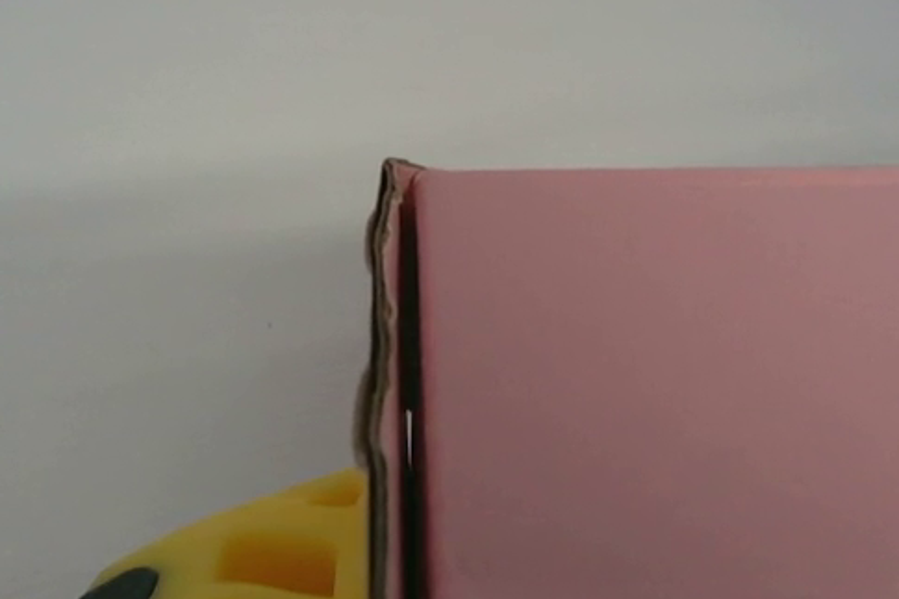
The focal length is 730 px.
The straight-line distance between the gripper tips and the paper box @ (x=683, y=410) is four centimetres.
